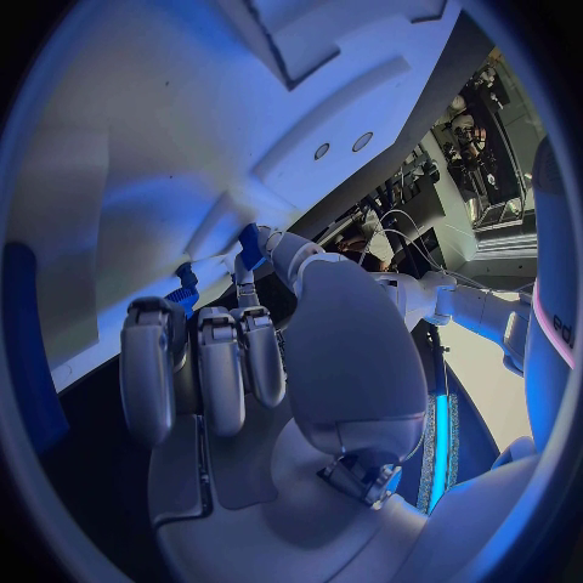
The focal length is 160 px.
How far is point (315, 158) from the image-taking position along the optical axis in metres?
0.10

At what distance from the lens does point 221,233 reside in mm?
109

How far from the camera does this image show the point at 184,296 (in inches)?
5.80

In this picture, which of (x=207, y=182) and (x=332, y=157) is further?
(x=332, y=157)

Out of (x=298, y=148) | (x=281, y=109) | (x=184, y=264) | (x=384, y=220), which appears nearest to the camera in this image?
(x=281, y=109)

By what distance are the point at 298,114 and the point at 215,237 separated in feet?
0.27

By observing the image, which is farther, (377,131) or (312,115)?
(377,131)

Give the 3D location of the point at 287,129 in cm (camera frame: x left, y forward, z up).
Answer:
(0.0, 7.0, 6.8)

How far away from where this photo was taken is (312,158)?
9.5 cm

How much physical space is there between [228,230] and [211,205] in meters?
0.03

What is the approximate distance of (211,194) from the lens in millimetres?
78

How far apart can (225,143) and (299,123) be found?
0.04 meters

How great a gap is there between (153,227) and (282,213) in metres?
0.12

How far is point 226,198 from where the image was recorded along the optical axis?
8.6cm

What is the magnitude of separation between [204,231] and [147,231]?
38 millimetres

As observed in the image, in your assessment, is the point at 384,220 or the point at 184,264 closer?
the point at 184,264

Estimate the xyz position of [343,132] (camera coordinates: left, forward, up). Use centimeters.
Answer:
(-3.7, 8.5, 8.3)

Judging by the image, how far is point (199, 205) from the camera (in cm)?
7.8

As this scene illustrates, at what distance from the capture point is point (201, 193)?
72 mm

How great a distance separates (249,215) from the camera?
0.387 feet

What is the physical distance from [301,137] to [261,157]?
0.077 ft

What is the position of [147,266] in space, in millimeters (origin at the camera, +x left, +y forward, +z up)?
(89, 82, 12)

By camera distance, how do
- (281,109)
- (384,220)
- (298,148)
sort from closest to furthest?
(281,109) → (298,148) → (384,220)
